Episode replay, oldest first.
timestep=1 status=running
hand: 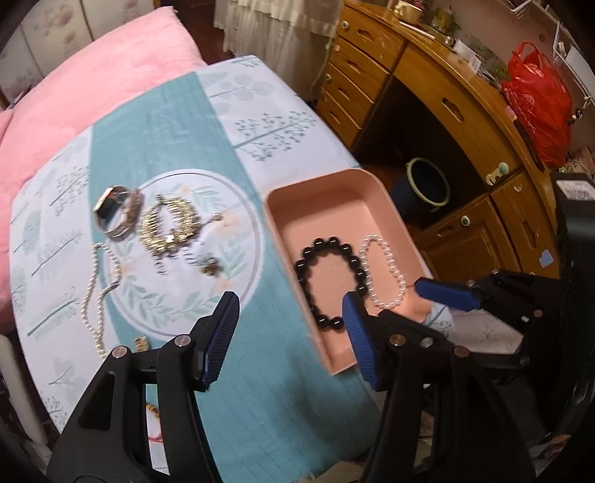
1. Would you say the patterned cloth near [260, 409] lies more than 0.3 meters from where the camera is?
no
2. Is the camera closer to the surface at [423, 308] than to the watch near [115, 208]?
yes
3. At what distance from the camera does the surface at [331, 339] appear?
roughly 0.218 meters
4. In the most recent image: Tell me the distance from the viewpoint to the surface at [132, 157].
roughly 0.263 meters
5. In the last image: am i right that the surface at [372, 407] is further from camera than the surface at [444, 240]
no
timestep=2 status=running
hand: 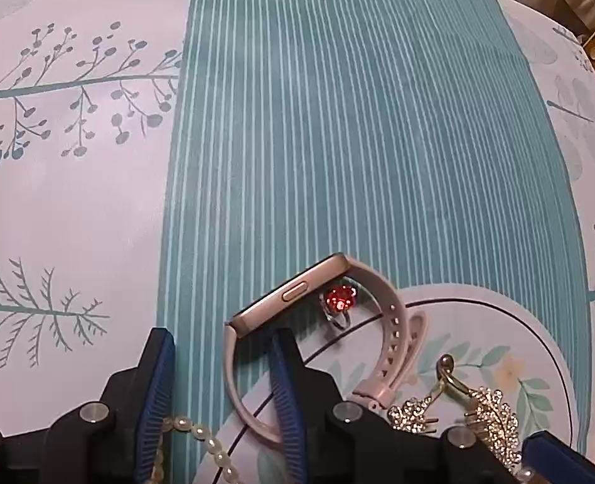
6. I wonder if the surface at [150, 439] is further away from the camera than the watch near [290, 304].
no
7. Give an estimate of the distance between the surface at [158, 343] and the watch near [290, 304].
roughly 0.041 meters
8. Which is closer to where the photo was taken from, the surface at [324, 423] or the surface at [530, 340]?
the surface at [324, 423]
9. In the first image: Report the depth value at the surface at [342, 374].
roughly 0.207 meters
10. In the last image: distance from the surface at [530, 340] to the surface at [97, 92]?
roughly 0.230 meters
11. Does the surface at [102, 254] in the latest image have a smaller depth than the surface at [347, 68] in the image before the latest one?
yes
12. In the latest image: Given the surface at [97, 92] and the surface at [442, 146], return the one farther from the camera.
the surface at [442, 146]
